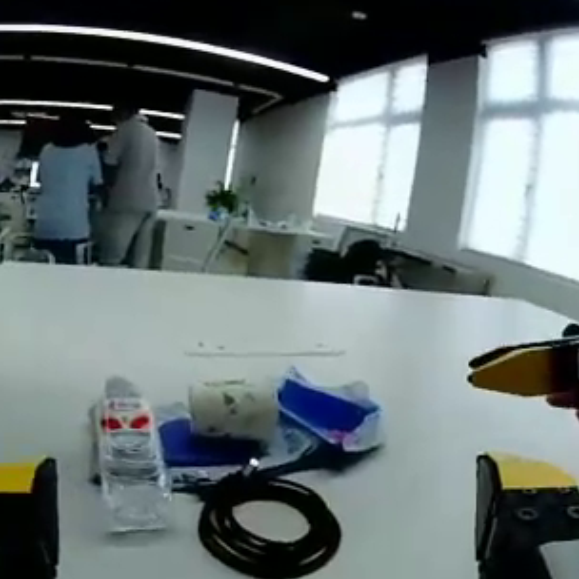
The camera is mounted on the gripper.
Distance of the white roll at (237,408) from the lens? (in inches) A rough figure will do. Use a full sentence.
The camera is separated from the white roll at (237,408) by 15 in.
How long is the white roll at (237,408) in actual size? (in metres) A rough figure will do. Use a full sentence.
The longest visible dimension of the white roll at (237,408) is 0.08 m.
